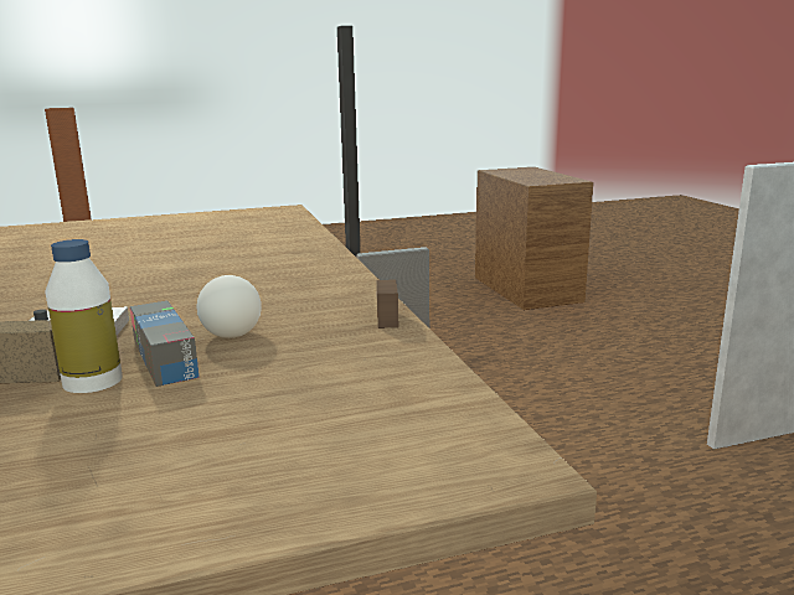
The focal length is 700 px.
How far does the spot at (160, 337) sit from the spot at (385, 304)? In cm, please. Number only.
24
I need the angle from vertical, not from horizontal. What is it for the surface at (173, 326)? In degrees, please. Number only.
90
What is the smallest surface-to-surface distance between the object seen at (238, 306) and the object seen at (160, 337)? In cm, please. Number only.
2
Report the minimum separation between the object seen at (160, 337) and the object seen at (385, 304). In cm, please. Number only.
20
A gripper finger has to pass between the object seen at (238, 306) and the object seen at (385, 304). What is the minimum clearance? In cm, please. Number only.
12
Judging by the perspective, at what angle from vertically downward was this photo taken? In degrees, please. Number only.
72
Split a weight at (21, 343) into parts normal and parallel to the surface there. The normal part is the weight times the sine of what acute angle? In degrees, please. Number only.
0
